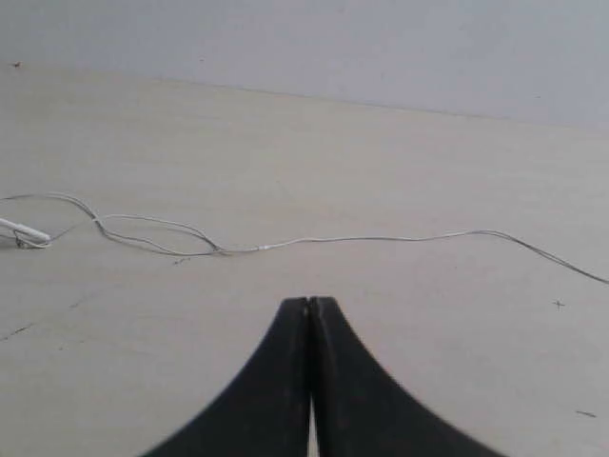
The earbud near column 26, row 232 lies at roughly 37.6cm from the camera.
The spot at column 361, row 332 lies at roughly 34.9cm from the camera.
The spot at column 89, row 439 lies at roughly 26.2cm from the camera.
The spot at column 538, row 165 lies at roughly 62.6cm from the camera.
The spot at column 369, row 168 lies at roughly 54.9cm from the camera.
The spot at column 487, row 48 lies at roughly 67.4cm from the camera.
